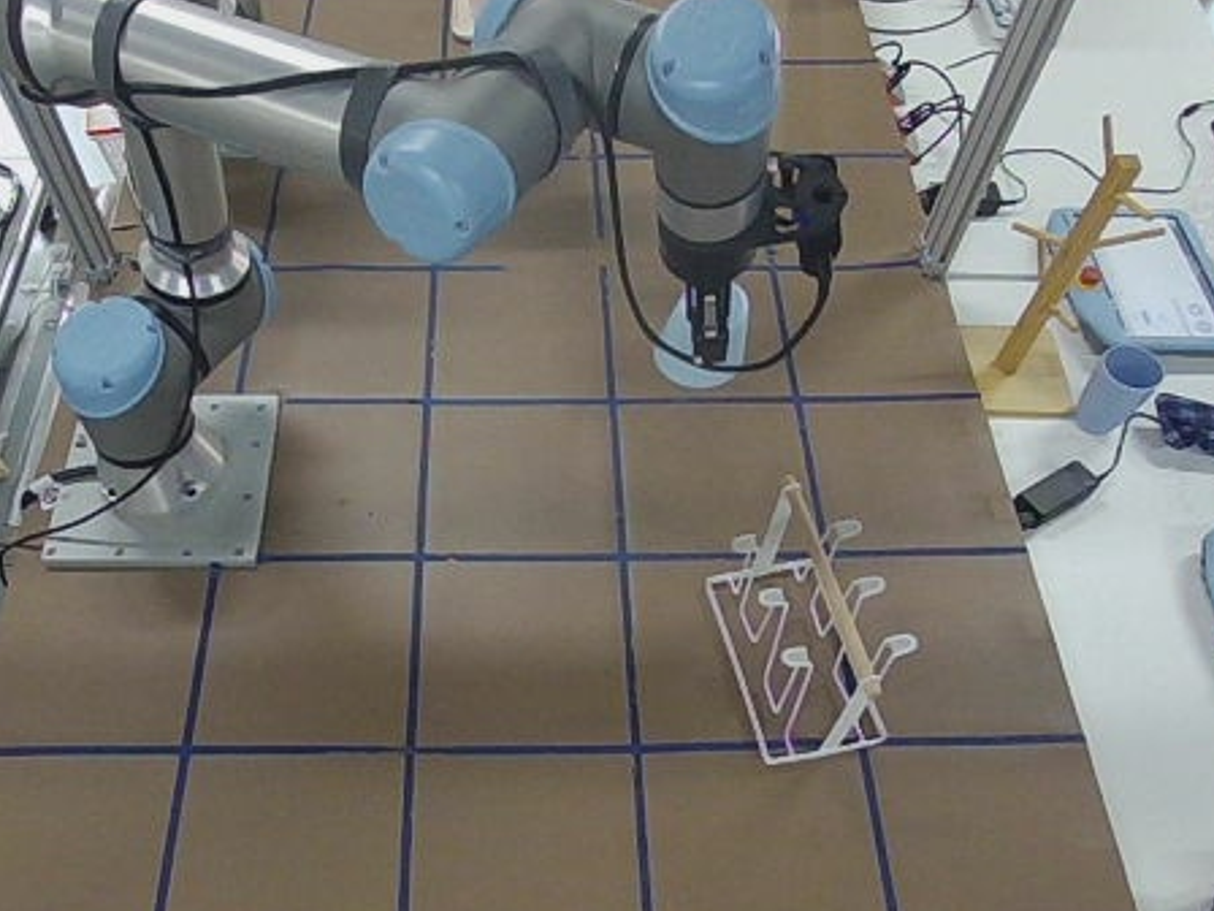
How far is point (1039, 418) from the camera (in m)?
1.373
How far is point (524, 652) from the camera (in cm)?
112.0
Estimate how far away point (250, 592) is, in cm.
116.1
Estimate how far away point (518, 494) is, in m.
1.227
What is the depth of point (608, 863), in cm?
100.1
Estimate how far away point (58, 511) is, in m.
1.205
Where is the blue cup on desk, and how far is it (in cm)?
(1117, 386), 129.0 cm
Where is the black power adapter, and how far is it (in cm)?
(1033, 502), 128.0 cm
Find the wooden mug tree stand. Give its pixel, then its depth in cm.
(1020, 364), 139.4 cm
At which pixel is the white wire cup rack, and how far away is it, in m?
(789, 619), 1.139 m
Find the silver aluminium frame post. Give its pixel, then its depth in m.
(1039, 25), 1.101 m
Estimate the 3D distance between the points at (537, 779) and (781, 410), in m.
0.589
